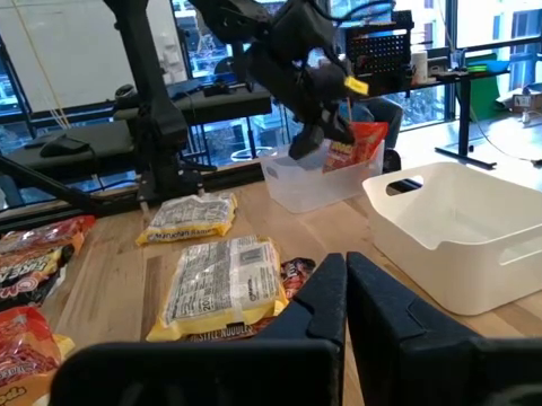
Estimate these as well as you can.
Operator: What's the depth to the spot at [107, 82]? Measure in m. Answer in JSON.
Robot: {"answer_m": 2.759}
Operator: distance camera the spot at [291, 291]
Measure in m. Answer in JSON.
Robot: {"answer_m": 0.345}
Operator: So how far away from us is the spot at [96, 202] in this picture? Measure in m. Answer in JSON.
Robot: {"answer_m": 0.714}
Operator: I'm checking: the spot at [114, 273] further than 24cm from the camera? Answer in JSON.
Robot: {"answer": true}
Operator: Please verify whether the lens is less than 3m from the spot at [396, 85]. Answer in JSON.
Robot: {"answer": true}
